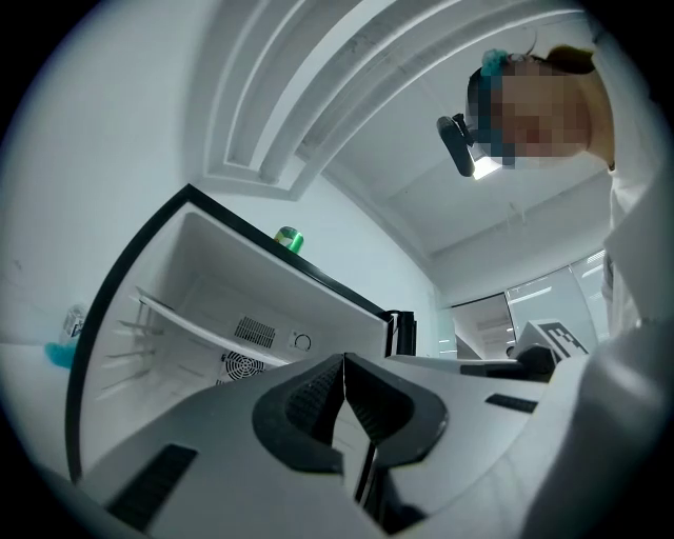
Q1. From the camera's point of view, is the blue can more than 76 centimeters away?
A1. I don't see any blue can in this image.

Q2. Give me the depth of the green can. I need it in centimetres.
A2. The depth is 32 centimeters.

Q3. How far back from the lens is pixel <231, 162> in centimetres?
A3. Pixel <231, 162> sits about 80 centimeters away.

